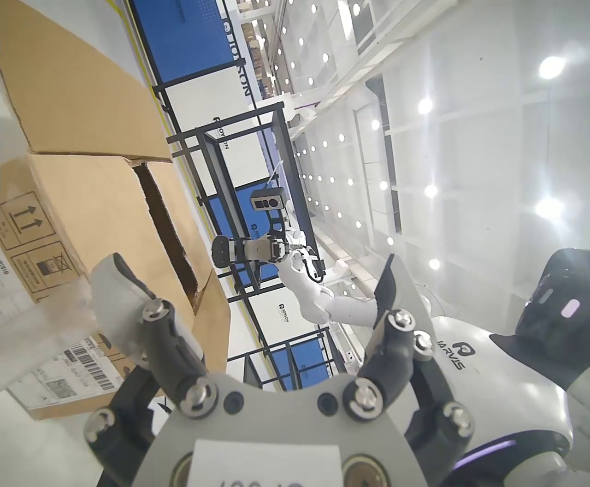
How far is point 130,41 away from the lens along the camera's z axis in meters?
2.247

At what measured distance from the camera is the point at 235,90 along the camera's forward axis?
8.976 ft

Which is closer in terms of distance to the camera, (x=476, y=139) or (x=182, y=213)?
(x=182, y=213)

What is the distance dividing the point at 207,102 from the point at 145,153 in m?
3.071

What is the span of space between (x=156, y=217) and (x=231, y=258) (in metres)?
0.143

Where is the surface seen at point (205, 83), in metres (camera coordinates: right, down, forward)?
(-0.953, -2.050, 2.670)

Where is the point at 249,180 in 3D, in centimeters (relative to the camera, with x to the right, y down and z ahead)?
(-46.9, -96.2, 313.7)

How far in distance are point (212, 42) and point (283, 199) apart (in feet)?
10.776

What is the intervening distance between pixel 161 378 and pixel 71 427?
294mm

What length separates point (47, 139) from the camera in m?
0.148

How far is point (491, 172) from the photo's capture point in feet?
10.631

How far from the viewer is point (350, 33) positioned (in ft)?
14.534

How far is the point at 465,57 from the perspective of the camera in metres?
3.108

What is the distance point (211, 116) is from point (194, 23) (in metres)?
1.041

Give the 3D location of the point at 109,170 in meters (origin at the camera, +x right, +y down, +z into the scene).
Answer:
(-0.173, -0.077, 0.213)

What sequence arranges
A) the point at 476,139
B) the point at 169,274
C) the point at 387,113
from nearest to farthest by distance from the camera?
the point at 169,274 → the point at 476,139 → the point at 387,113

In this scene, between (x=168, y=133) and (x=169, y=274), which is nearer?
(x=169, y=274)

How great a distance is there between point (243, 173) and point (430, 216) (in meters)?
3.965

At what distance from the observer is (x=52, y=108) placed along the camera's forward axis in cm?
15.5

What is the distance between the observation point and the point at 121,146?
248 mm

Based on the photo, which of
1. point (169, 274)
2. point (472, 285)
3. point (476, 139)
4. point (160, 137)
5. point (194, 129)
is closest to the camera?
point (169, 274)

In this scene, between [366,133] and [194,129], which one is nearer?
[194,129]

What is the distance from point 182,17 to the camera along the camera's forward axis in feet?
7.817
